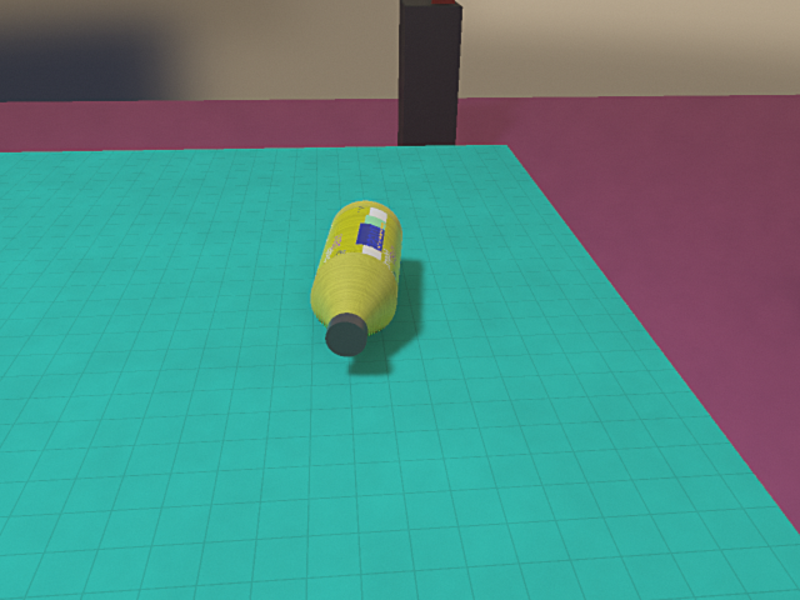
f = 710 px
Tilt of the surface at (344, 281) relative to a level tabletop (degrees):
32 degrees
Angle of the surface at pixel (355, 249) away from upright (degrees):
90 degrees
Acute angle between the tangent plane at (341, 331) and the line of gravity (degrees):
0 degrees
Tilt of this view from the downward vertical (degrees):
61 degrees
